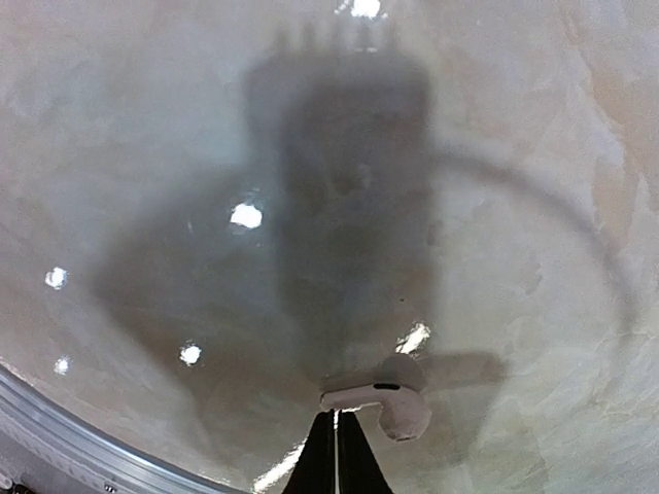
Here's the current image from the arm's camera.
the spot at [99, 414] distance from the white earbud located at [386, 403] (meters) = 0.13
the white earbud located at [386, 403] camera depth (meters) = 0.10
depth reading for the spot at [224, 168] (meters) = 0.07
